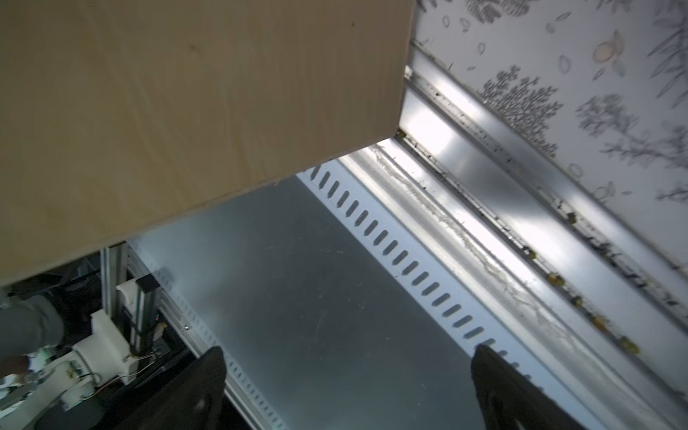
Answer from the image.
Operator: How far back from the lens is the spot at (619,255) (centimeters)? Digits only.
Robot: 13.8
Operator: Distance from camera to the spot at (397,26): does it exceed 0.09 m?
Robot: yes
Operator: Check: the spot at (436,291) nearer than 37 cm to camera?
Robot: yes
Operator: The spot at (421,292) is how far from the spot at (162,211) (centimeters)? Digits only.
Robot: 18.3
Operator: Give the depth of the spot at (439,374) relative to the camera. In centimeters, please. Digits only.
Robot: 21.8
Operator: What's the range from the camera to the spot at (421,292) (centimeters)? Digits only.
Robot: 20.4
